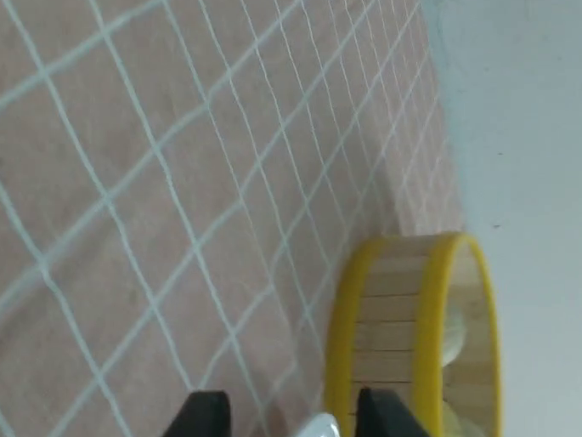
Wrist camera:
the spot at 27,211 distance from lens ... 22 centimetres
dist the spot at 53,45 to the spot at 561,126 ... 59 centimetres
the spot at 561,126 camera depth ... 72 centimetres
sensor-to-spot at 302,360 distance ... 42 centimetres
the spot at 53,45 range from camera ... 23 centimetres
